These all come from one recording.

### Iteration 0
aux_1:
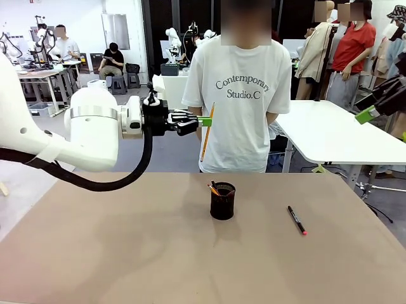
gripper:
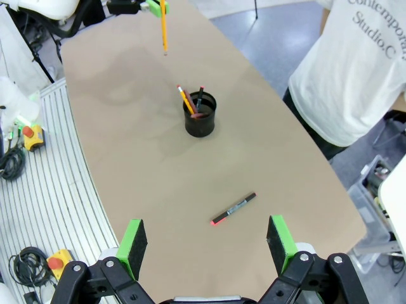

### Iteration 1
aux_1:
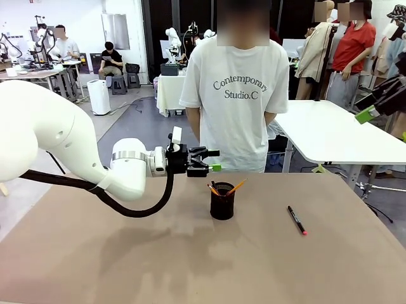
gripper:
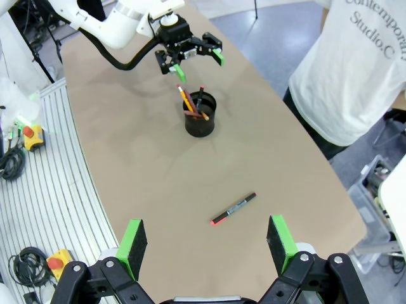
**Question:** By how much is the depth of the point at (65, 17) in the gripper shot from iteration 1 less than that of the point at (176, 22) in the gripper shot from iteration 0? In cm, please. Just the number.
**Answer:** 36.6

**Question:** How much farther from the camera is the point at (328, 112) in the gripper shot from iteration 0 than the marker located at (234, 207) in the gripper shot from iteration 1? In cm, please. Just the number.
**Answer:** 11.5

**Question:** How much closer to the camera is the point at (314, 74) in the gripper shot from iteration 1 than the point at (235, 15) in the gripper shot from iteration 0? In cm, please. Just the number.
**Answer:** 160.0

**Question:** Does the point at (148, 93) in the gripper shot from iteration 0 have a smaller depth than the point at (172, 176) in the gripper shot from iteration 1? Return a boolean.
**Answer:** False

